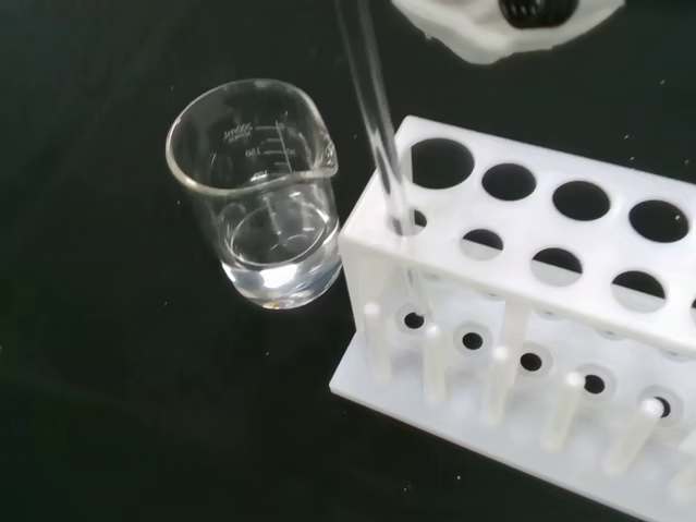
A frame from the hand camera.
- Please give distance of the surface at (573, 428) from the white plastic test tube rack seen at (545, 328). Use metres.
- ~0.050 metres
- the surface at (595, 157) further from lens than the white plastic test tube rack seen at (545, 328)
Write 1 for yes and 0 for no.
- 1
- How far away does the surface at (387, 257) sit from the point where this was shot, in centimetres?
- ~25.9 centimetres
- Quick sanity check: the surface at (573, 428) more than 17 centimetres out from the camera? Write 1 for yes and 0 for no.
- 1
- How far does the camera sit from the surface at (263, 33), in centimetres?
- ~47.4 centimetres
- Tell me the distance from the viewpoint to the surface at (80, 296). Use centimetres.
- ~37.0 centimetres
